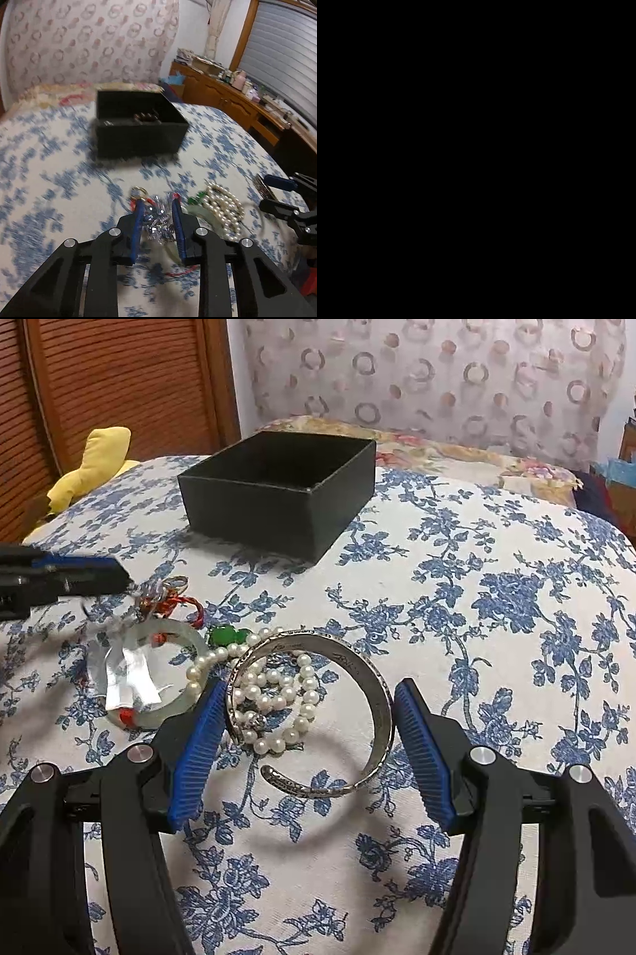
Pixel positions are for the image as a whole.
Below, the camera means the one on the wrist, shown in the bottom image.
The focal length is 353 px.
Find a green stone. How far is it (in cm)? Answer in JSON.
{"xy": [228, 637], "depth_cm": 19.6}
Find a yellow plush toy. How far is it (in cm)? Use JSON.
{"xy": [97, 464], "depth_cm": 59.3}
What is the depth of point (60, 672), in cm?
18.9
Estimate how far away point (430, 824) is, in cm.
11.8
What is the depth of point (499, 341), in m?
1.301
